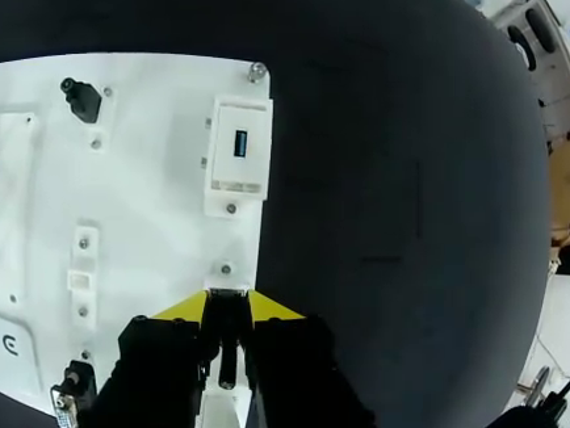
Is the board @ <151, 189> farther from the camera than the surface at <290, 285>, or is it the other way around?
The surface at <290, 285>
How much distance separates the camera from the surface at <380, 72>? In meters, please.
0.172 meters
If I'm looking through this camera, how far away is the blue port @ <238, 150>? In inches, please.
4.6 inches
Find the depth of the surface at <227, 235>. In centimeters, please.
13.4 centimeters
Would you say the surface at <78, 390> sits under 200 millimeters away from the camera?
Yes
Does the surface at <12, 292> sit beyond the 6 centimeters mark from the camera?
Yes
